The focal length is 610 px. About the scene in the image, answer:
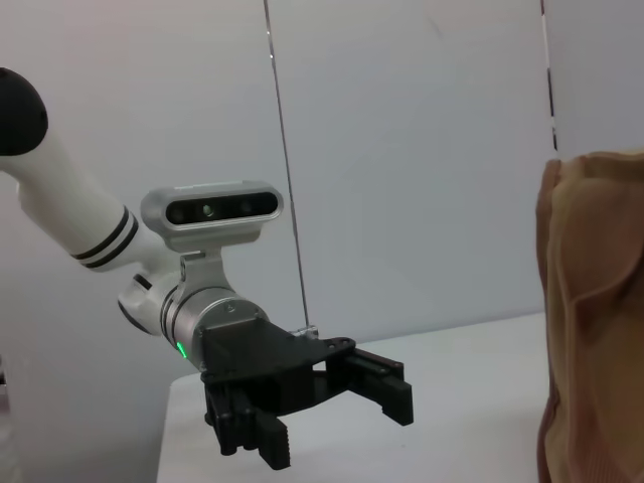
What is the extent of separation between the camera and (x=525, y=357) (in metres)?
0.741

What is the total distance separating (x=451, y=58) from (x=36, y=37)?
54.3 cm

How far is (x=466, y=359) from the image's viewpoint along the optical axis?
757mm

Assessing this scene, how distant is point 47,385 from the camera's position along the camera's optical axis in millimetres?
786

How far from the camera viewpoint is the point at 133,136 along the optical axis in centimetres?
78.3

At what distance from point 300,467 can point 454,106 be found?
0.566m

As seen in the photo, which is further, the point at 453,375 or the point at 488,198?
the point at 488,198

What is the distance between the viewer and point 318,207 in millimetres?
842

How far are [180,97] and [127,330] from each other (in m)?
0.312

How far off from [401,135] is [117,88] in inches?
15.06

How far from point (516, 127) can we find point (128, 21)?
552 mm

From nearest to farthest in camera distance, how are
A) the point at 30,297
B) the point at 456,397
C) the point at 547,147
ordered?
1. the point at 456,397
2. the point at 30,297
3. the point at 547,147

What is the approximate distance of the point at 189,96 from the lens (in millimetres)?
795

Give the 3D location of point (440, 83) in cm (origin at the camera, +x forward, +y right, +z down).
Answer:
(86.8, 15.8, -22.7)

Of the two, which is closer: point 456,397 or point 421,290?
point 456,397

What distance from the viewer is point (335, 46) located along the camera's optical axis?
833mm

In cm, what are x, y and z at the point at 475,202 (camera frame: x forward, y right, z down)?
(89.2, 21.4, -5.9)

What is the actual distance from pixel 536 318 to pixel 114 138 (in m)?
0.651

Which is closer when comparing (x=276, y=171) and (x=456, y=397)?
(x=456, y=397)

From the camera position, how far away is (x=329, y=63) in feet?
2.732

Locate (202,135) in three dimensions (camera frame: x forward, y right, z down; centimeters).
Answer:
(80.2, -16.6, -14.2)

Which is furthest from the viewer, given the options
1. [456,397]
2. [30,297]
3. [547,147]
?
[547,147]

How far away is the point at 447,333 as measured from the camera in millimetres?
890
